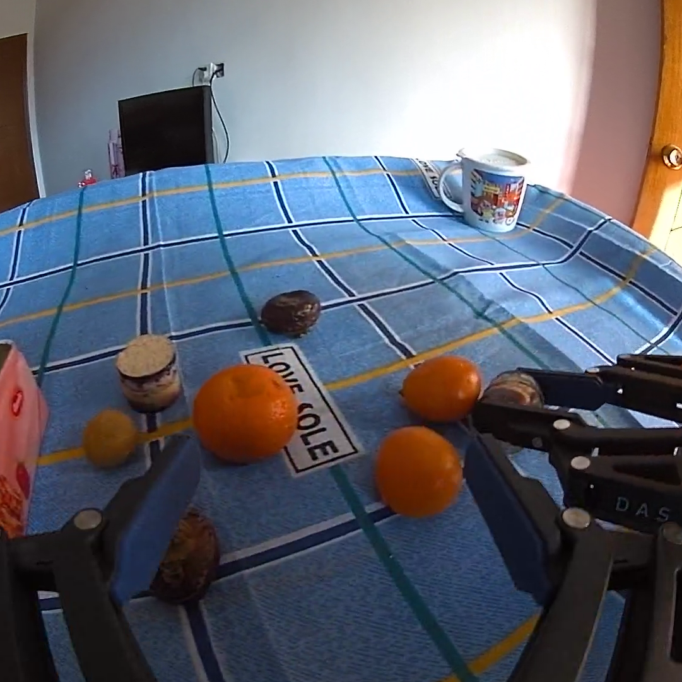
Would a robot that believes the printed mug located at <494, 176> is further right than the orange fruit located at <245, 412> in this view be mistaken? No
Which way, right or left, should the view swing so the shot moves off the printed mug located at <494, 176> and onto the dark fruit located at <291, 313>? Left
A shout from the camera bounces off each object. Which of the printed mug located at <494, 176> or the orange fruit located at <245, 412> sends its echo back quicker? The orange fruit
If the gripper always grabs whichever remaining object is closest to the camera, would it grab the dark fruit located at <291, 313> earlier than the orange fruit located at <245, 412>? No
